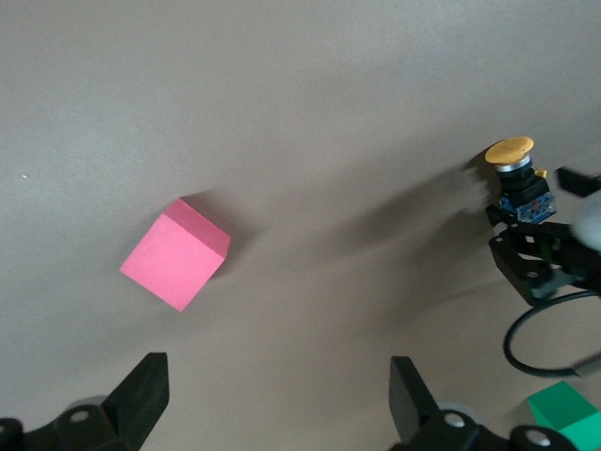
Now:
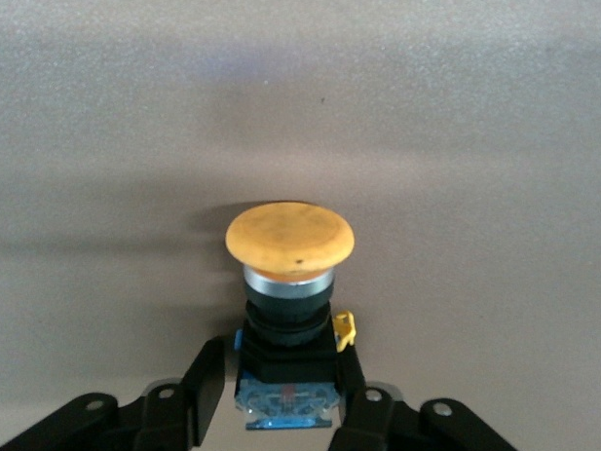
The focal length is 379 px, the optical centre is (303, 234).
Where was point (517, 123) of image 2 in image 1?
[562, 85]
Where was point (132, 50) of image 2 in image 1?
[435, 116]
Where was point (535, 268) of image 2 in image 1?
[592, 132]
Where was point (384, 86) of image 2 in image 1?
[514, 93]
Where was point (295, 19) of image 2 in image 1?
[481, 86]
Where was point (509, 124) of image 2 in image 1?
[560, 86]
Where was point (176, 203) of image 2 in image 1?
[456, 161]
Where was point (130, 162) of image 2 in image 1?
[439, 152]
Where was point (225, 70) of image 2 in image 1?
[464, 110]
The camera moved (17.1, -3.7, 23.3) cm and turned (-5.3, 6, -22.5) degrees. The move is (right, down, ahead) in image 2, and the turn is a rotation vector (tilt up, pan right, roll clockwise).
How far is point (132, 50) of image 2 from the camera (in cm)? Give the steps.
In image 1: (435, 116)
Lens distortion: small
With the camera's turn undone = (435, 116) rotated by (5.3, -6, 22.5) degrees = (437, 134)
Disparity in x = 437 - 132 = 305 px
Pixels from centre = 437 - 303 = 134 px
Depth = (focal length · move right - pixels from centre · move ahead) / disparity = (379 · 17.1 - 134 · 23.3) / 305 = (6480.9 - 3122.2) / 305 = 3358.7 / 305 = 11.0 cm
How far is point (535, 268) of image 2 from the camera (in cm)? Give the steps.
In image 1: (592, 132)
Lens distortion: small
With the camera's turn undone = (592, 132) rotated by (5.3, -6, 22.5) degrees = (560, 209)
Disparity in y = 209 - 268 = -59 px
Pixels from centre = 209 - 234 = -25 px
Depth = (focal length · move down - pixels from centre · move ahead) / disparity = (379 · (-3.7) - (-25) · 23.3) / (-59) = (-1402.3 - (-582.5)) / (-59) = -819.8 / (-59) = 13.9 cm
